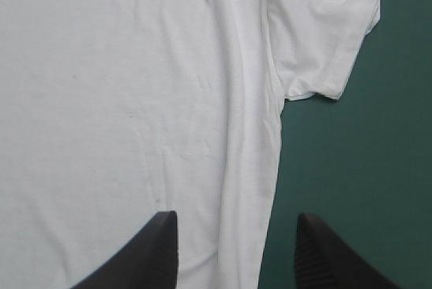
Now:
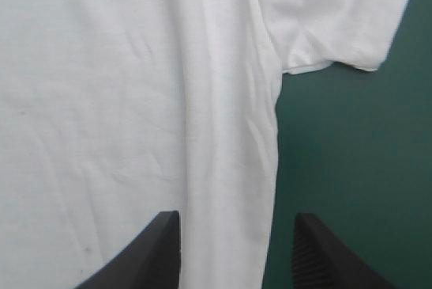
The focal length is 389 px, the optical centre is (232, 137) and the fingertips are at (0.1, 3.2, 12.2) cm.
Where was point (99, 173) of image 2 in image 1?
[172, 152]
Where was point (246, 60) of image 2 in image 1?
[264, 88]
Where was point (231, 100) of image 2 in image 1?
[255, 113]
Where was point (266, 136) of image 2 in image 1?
[274, 129]
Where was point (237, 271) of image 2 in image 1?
[253, 216]
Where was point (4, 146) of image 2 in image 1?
[116, 135]
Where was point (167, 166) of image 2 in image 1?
[213, 150]
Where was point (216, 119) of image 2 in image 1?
[245, 124]
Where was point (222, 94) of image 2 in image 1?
[250, 110]
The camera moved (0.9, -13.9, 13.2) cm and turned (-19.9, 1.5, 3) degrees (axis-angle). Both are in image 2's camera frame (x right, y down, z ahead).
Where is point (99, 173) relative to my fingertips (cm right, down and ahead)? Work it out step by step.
Same point in image 1: (172, 152)
Lens distortion: small
Corrected for the turn = (172, 152) rotated by (19.9, -1.5, -3) degrees = (156, 16)
Parallax in y = 16 - 173 = -157 px
Pixels from centre = 16 - 137 = -121 px
Depth = (focal length * move down - pixels from centre * move ahead) / parallax = (389 * (-13.9) - (-121) * 13.2) / (-157) = (-5407.1 - (-1597.2)) / (-157) = -3809.9 / (-157) = 24.3 cm
Right of the camera = (x - centre x) * depth / focal length = (99 - 232) * 24.3 / 389 = -8.3 cm
Down from the camera = (y - centre y) * depth / focal length = (173 - 137) * 24.3 / 389 = 2.2 cm
Offset = (right, down, depth) - fingertips = (-8.3, 2.2, 24.3) - (0.1, 3.2, 12.2) = (-8.4, -1.0, 12.1) cm
Would closing now pinch that exact spot? no
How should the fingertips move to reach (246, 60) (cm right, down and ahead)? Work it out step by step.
Same point in image 1: (264, 88)
Lens distortion: small
Corrected for the turn = (264, 88) rotated by (19.9, -1.5, -3) degrees = (250, -63)
Parallax in y = -63 - 60 = -123 px
Pixels from centre = -63 - 137 = -200 px
Depth = (focal length * move down - pixels from centre * move ahead) / parallax = (389 * (-13.9) - (-200) * 13.2) / (-123) = (-5407.1 - (-2640)) / (-123) = -2767.1 / (-123) = 22.5 cm
Right of the camera = (x - centre x) * depth / focal length = (246 - 232) * 22.5 / 389 = 0.8 cm
Down from the camera = (y - centre y) * depth / focal length = (60 - 137) * 22.5 / 389 = -4.5 cm
Offset = (right, down, depth) - fingertips = (0.8, -4.5, 22.5) - (0.1, 3.2, 12.2) = (0.7, -7.7, 10.3) cm
Would closing now pinch that exact spot? no
